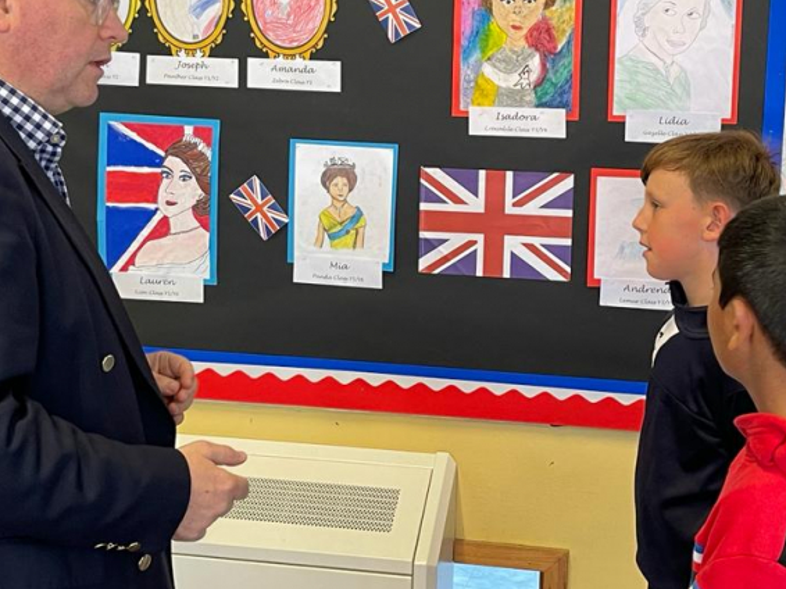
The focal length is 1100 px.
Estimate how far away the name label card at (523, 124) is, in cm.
209.6
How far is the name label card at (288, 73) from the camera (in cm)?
215.2
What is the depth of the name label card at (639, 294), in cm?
210.4
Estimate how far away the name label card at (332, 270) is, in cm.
218.0
